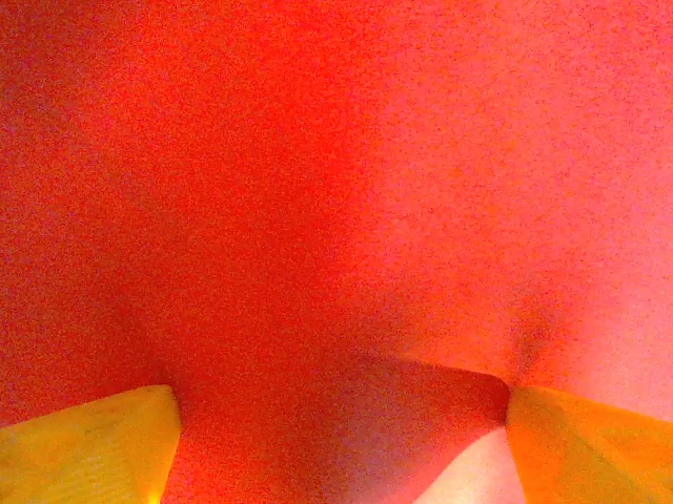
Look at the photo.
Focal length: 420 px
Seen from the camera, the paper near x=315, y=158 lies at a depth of 7.4 centimetres.
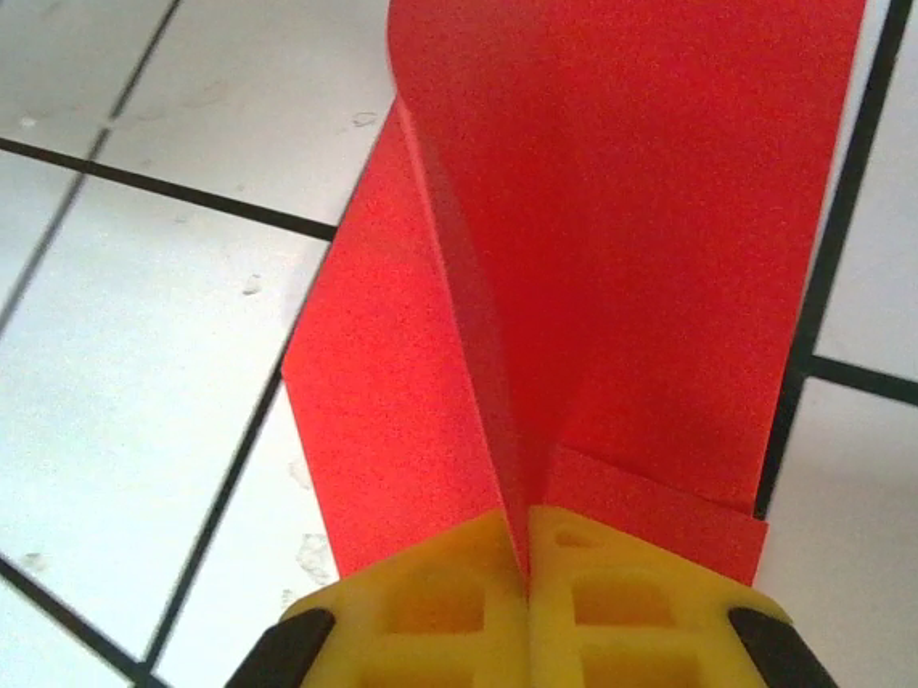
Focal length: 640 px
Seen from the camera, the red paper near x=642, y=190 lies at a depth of 11.9 centimetres.
